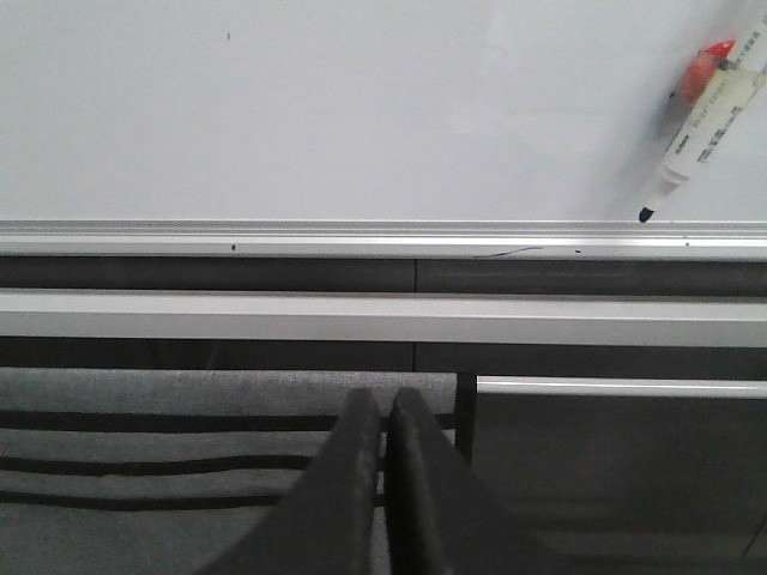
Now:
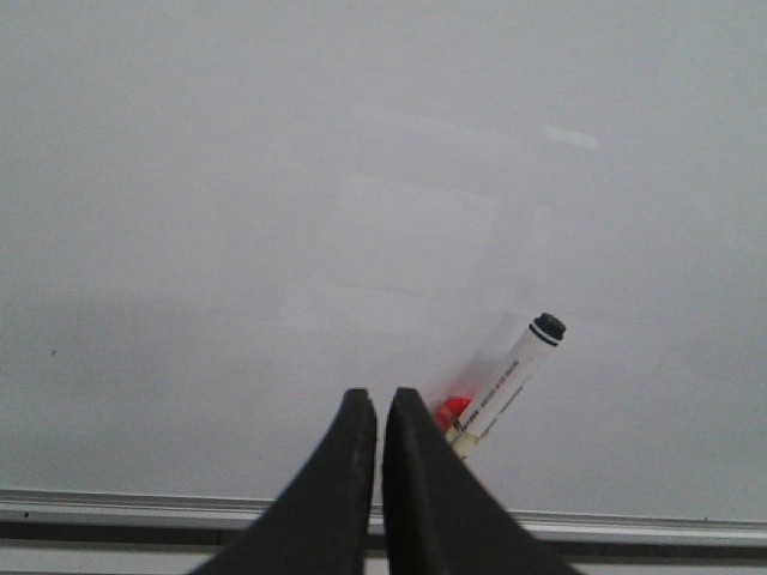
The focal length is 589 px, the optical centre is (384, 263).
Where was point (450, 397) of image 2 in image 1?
[705, 45]
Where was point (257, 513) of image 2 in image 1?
[464, 235]
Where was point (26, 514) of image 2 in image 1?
[234, 246]
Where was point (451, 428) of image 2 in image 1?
[715, 73]
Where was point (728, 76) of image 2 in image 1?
out of view
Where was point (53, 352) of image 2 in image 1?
[228, 36]
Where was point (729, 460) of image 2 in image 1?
out of view
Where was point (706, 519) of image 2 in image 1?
out of view
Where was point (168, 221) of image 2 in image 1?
out of view
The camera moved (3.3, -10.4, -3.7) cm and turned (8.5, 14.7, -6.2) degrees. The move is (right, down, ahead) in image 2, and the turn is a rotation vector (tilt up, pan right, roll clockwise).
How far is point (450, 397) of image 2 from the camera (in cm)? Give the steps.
In image 1: (705, 45)
Lens distortion: small
Corrected for the turn = (705, 45) rotated by (-8.5, -14.7, 6.2) degrees = (536, 179)
Parallax in y = 179 - 397 = -218 px
Pixels from centre = 179 - 263 = -84 px
Depth = (focal length * move down - pixels from centre * move ahead) / parallax = (589 * (-10.4) - (-84) * (-3.7)) / (-218) = (-6125.6 - 310.8) / (-218) = -6436.4 / (-218) = 29.5 cm
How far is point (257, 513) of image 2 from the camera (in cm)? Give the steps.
In image 1: (464, 235)
Lens distortion: small
Corrected for the turn = (464, 235) rotated by (-8.5, -14.7, 6.2) degrees = (310, 323)
Parallax in y = 323 - 513 = -190 px
Pixels from centre = 323 - 263 = 60 px
Depth = (focal length * move down - pixels from centre * move ahead) / parallax = (589 * (-10.4) - 60 * (-3.7)) / (-190) = (-6125.6 - (-222)) / (-190) = -5903.6 / (-190) = 31.1 cm
